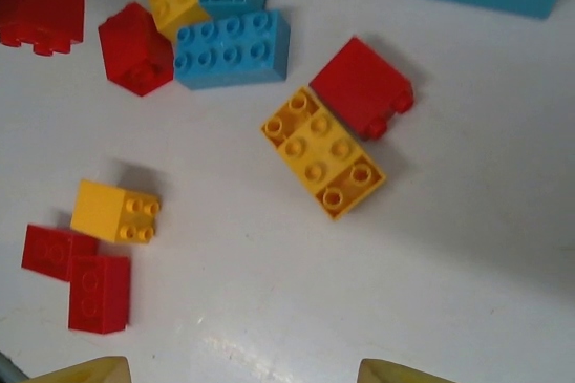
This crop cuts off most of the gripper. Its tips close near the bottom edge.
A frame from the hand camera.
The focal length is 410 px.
**Side of the small yellow-orange brick with respect to the end effector: left or right?
A. right
B. left**
B. left

**How far to go forward till I'm level with the small yellow-orange brick?
A. 88 millimetres
B. 52 millimetres
C. 251 millimetres
D. 148 millimetres**
D. 148 millimetres

